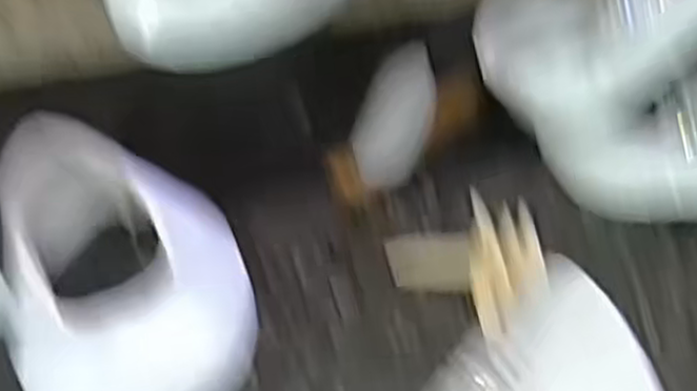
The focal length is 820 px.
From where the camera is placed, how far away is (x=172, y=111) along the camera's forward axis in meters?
0.561

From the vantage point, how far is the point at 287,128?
23.04 inches

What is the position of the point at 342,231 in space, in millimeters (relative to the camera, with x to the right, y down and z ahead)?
(-3, 21, 487)

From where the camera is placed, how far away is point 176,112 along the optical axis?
1.845ft

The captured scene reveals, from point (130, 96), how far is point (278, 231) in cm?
15.2

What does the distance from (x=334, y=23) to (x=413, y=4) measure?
7.8 centimetres

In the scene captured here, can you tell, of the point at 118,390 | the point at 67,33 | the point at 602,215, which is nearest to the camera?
the point at 118,390

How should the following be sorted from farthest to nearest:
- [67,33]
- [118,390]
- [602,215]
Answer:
[67,33]
[602,215]
[118,390]

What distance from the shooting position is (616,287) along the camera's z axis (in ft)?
1.457

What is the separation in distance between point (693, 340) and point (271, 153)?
306 mm

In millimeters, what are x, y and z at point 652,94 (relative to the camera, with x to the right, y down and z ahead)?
(167, -56, 448)

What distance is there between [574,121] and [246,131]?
229 mm

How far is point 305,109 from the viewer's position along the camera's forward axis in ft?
1.923

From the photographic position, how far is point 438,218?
48.6cm

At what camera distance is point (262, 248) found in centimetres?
48.3

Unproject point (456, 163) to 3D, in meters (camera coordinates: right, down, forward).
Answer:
(0.067, -0.020, 0.507)

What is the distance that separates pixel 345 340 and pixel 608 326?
200 millimetres

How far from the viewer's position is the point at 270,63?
0.572 meters

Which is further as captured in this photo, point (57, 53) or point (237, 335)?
point (57, 53)

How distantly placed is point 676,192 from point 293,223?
224mm

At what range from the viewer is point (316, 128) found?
0.590 metres

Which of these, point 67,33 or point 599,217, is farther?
point 67,33
